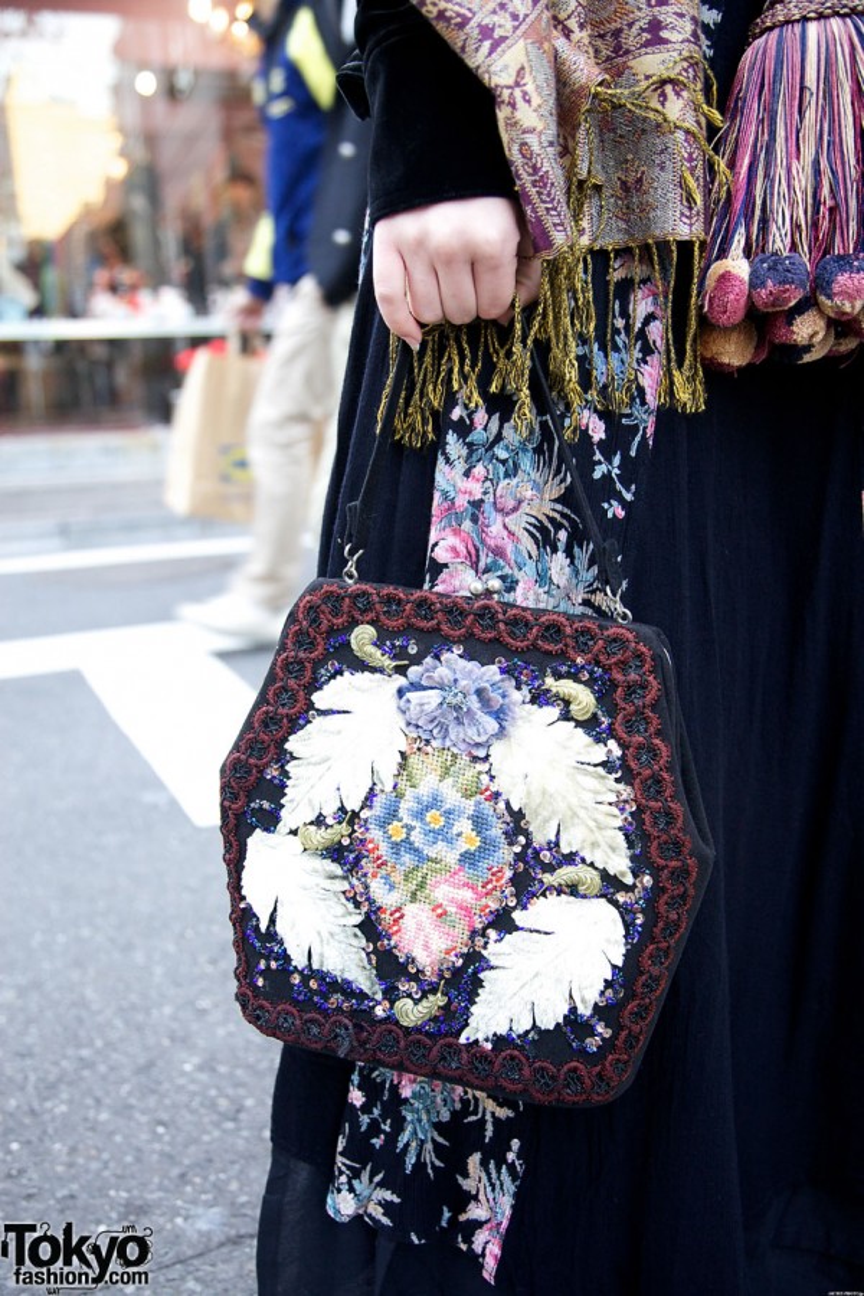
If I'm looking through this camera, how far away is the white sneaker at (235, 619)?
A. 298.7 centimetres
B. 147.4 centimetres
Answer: A.
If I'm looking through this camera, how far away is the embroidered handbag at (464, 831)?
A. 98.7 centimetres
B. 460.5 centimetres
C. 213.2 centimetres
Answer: A.
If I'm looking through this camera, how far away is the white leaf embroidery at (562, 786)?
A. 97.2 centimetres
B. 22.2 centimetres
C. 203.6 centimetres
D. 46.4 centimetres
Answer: A.
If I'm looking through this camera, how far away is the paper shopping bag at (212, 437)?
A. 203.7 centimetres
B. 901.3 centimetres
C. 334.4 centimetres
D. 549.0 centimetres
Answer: C.
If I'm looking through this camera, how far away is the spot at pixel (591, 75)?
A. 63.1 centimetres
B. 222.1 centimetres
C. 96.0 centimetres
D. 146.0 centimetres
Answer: C.
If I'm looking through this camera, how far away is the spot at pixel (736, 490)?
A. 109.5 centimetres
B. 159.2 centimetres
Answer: A.
